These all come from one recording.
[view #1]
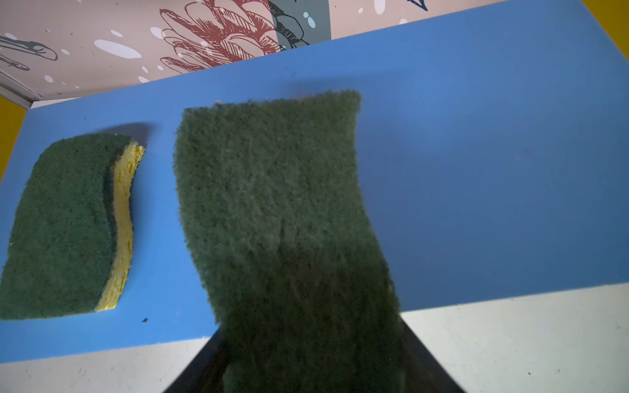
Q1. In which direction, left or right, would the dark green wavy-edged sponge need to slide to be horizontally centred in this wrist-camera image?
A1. Right.

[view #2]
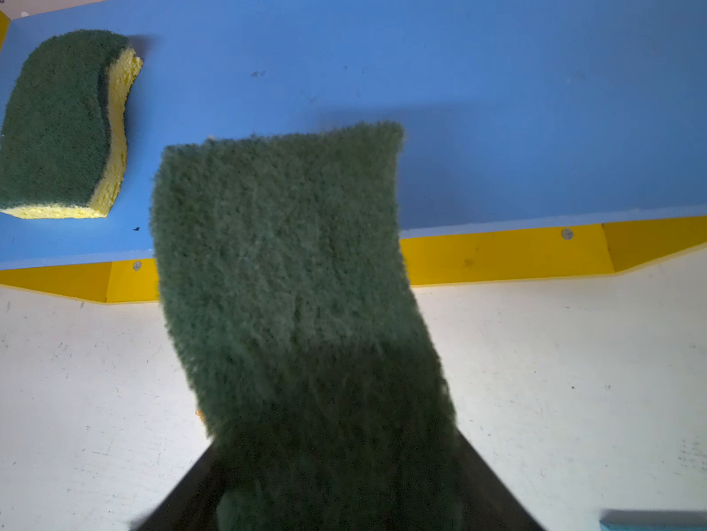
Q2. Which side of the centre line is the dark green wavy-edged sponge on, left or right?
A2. Left.

